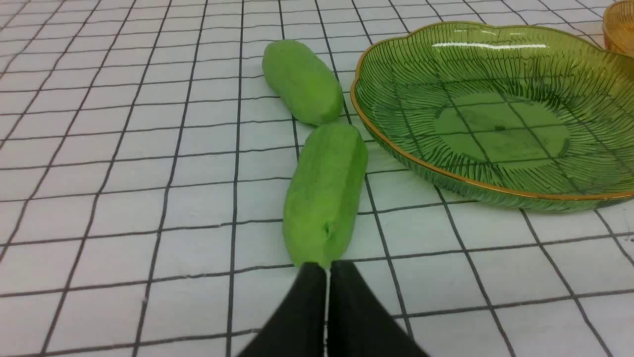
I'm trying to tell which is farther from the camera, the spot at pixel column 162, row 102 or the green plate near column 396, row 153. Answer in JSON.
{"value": "spot at pixel column 162, row 102"}
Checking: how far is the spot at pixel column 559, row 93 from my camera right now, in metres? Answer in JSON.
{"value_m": 0.400}
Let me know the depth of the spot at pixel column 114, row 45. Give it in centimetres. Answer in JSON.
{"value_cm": 49.1}
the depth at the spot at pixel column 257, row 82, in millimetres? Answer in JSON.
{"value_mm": 431}
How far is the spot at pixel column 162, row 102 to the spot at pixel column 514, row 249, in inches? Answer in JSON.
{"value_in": 12.3}
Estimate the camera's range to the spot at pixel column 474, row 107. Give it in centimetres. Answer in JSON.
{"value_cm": 39.4}
